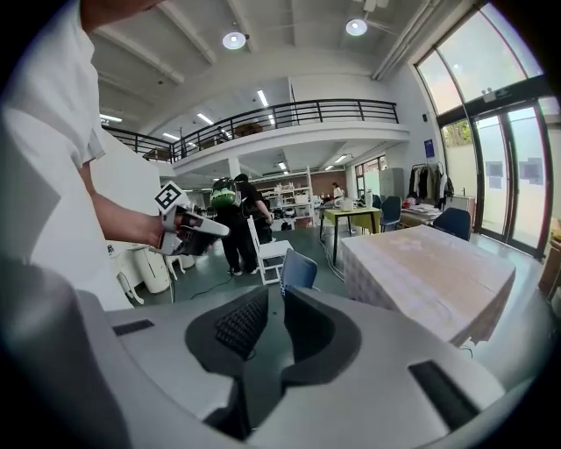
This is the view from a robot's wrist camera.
Prompt: What's the camera's distance to the surface at column 282, row 203?
(a) 1387 centimetres
(b) 725 centimetres
(c) 379 centimetres
Response: (c) 379 centimetres

Prompt: what is distance of the surface at column 358, row 127 to the camera
(a) 280 centimetres
(b) 178 centimetres
Response: (a) 280 centimetres

Prompt: camera to the surface at column 298, row 243 distance pls
(a) 498 centimetres
(b) 1574 centimetres
(c) 886 centimetres
(d) 280 centimetres
Response: (d) 280 centimetres

Prompt: Need the camera-distance difference: the surface at column 213, row 164 minus the surface at column 270, row 134.
(a) 181 centimetres
(b) 80 centimetres
(c) 120 centimetres
Response: (b) 80 centimetres

Prompt: How far is the surface at column 297, row 210 from me, looking through this camera?
(a) 367 centimetres
(b) 169 centimetres
(c) 797 centimetres
(d) 78 centimetres
Response: (a) 367 centimetres

